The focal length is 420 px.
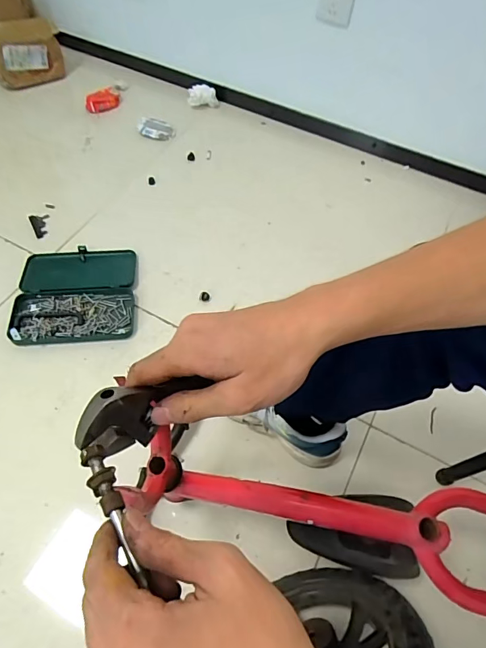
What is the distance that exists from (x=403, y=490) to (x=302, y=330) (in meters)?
0.654

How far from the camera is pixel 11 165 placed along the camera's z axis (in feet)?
3.582

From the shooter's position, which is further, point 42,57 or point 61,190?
point 42,57

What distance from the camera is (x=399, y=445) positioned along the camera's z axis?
800 millimetres

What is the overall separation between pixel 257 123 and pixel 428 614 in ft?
4.448

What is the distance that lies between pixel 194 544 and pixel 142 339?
685 millimetres

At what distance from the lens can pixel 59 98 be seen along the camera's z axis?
1181mm

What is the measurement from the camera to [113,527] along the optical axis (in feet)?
0.752

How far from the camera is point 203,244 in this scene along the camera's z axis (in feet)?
3.361

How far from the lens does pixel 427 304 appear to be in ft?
0.917

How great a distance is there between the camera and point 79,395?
0.803 metres

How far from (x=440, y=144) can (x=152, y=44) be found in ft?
2.922

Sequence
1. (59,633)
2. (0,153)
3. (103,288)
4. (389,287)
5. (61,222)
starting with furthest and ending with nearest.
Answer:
(0,153) → (61,222) → (103,288) → (59,633) → (389,287)

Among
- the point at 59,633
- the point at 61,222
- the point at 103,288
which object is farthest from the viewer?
the point at 61,222

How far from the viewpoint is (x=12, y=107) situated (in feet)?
3.881

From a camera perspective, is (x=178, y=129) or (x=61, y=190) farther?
(x=178, y=129)

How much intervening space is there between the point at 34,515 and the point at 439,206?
3.900ft

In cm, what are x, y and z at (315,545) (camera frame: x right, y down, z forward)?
(10.4, 31.9, 61.4)

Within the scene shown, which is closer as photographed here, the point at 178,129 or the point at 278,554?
the point at 278,554

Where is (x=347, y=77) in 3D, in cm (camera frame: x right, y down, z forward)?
(26.8, -63.6, 108.8)

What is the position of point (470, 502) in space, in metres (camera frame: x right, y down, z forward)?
(0.288, 0.226, 0.543)

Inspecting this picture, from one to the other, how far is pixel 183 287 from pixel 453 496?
0.648 meters

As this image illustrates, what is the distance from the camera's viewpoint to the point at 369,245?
43.85 inches
